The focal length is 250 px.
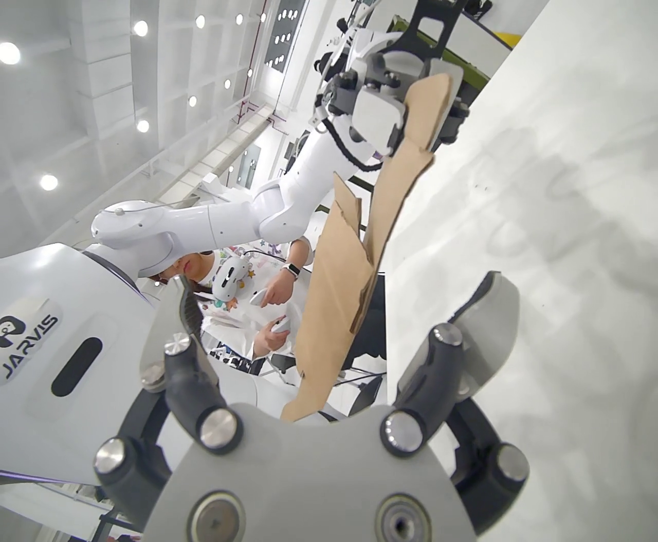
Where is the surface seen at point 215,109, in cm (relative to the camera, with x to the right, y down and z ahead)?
(-249.7, -337.7, 557.7)

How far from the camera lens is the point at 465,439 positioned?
0.071 meters

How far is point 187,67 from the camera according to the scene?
14.362 ft

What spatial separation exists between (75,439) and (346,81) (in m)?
0.439

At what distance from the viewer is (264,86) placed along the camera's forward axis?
5.866 metres

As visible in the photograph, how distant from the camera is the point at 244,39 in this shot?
5146 millimetres

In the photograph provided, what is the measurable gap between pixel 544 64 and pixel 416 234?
0.961 feet

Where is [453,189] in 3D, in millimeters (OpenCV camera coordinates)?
(213, -107, 390)

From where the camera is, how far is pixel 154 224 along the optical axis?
1.421 ft

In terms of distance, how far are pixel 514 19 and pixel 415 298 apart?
2.021m

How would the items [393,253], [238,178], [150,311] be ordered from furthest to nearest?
[238,178] > [393,253] > [150,311]

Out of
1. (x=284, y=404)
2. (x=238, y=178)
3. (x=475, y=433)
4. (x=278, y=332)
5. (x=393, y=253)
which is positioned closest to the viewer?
(x=475, y=433)

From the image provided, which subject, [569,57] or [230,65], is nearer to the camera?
[569,57]

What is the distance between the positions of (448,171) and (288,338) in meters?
0.710

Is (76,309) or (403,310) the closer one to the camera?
(76,309)

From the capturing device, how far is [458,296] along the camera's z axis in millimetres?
305

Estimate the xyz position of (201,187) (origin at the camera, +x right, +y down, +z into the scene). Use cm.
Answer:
(-272.2, -150.6, 543.8)

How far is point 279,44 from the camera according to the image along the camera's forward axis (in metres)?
5.319

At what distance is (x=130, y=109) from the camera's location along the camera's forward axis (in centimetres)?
391.5

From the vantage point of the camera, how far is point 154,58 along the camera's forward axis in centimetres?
375.0

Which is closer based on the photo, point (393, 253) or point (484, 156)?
point (484, 156)

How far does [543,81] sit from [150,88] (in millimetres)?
5596

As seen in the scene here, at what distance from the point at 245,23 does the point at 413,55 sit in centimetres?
693.3
